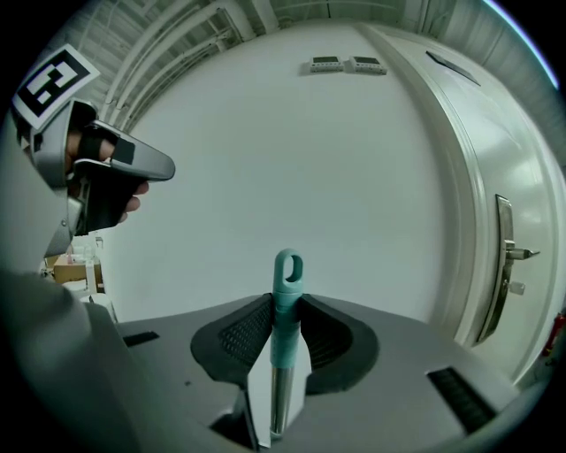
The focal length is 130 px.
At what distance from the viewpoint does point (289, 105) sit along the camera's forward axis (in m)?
0.227

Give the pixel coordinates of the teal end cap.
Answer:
(289,269)

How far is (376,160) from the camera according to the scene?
6.89 inches

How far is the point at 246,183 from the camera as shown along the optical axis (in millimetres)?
229

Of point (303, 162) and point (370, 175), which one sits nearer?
point (370, 175)

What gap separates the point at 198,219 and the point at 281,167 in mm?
203

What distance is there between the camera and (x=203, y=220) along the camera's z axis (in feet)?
0.822

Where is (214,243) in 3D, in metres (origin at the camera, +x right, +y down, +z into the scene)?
(-0.136, 0.034, 0.236)

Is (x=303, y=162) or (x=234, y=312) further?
(x=303, y=162)

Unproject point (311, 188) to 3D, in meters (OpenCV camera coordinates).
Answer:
(0.040, -0.056, 0.197)

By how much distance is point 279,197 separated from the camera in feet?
0.688

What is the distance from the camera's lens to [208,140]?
0.280 meters

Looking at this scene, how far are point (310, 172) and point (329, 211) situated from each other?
69 millimetres

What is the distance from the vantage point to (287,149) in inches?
8.48

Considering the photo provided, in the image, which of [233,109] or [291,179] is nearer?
[291,179]

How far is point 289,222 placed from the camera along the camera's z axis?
0.202 meters

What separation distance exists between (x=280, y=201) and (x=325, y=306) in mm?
164

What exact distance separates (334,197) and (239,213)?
6.32 inches

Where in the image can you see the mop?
(278,389)
